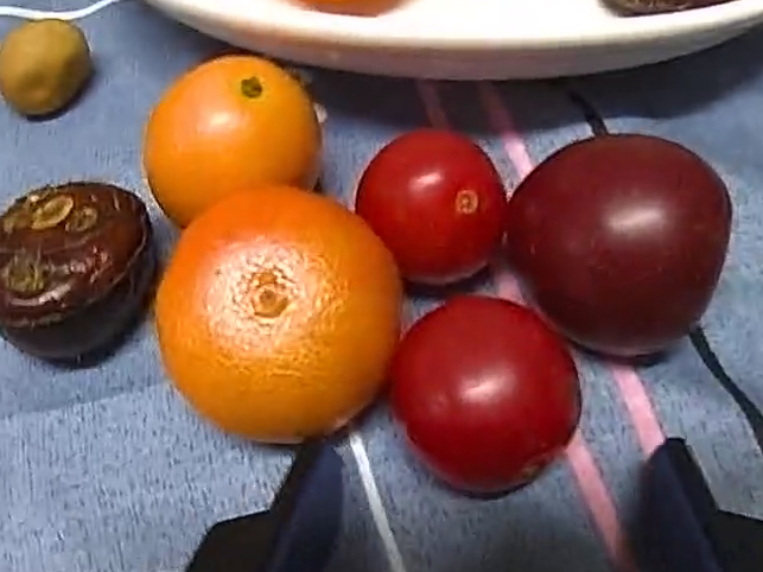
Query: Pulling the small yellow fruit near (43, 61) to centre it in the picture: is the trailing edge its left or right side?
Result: left
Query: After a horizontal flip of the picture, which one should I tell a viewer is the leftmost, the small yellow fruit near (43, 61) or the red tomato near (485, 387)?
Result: the red tomato
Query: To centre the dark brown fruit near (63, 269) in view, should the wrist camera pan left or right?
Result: left
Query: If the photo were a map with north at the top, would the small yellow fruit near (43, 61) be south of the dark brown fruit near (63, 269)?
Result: no
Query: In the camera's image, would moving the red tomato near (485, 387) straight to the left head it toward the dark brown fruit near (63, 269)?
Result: yes
